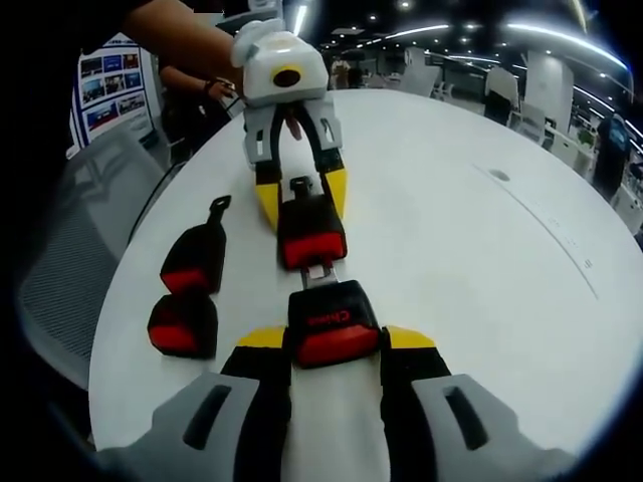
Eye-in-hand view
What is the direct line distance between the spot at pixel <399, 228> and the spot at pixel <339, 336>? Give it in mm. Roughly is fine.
127 millimeters.

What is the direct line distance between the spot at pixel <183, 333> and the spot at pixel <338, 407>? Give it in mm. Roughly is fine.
102 millimeters.

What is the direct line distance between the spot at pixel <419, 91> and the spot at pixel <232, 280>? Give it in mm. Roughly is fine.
1665 millimeters.

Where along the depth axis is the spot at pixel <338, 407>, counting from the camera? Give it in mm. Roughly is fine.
90 millimeters.

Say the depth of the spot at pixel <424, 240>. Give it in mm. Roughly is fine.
178 millimeters.

